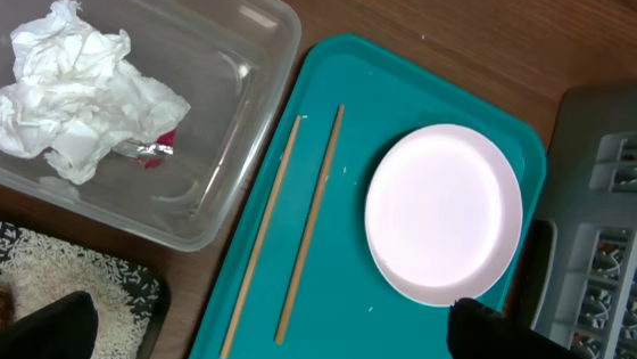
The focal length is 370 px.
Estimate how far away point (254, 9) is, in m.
0.262
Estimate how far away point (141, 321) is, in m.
0.323
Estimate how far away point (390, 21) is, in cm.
39.0
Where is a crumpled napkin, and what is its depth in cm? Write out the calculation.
Location: (79, 89)
Endpoints: (9, 154), (130, 46)
Apparent size = sqrt((130 - 9)^2 + (154 - 46)^2) = 162 px
Actual size: about 11.7 cm
Depth = focal length * actual size / apparent size = 370 * 11.7 / 162 = 26.7 cm
